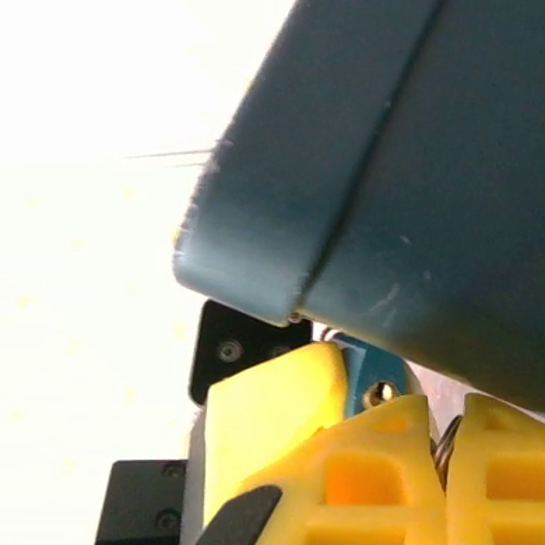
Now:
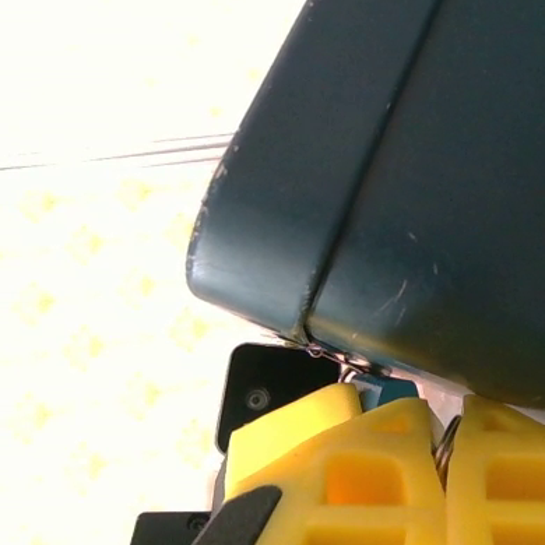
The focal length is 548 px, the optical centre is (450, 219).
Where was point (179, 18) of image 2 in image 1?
[171, 23]
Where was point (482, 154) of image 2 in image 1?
moved
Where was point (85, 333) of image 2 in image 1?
[63, 333]
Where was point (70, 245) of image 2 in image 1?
[52, 245]
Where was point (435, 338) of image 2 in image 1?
moved
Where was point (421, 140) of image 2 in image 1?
moved
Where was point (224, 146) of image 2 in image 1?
[210, 151]
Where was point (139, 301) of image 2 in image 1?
[119, 302]
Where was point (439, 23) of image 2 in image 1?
moved
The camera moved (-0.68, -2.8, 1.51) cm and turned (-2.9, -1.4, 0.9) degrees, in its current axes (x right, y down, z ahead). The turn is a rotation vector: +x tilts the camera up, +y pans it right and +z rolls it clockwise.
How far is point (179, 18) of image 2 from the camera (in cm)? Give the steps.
Match in image 1: (171, 23)
Lens distortion: small
With the camera's turn undone = (171, 23) rotated by (2.9, 1.4, -0.9) degrees = (179, -2)
Shift in y = -2 - 18 = -20 px
Pixels from centre = -2 - 219 = -221 px
Depth = (focal length · move down - pixels from centre · move ahead) / shift = (548 · (-2.8) - (-221) · 1.51) / (-20) = (-1534.4 - (-333.71)) / (-20) = -1200.69 / (-20) = 60.0 cm
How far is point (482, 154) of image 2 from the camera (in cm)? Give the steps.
Match in image 1: it moved, so can't triangulate
Depth by eye ≈ 7.5 cm
